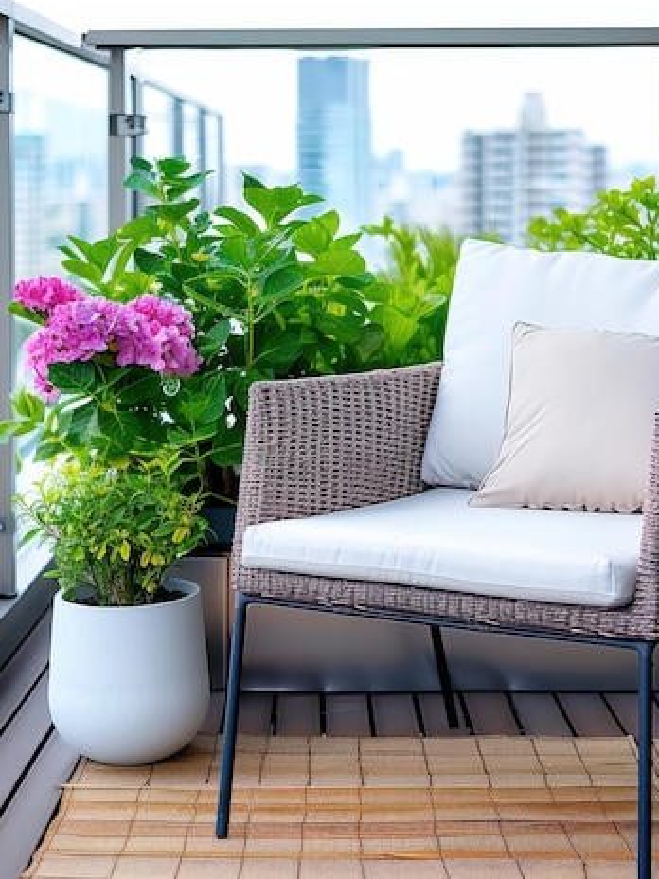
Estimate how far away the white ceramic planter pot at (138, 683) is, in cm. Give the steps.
Opposite edges: (167, 579), (167, 758)
Real size ≈ 27.1 cm
Apparent size = 758 - 579 = 179 px
Focal length ≈ 1540 px
Depth = focal length * real size / apparent size = 1540 * 27.1 / 179 = 233.2 cm
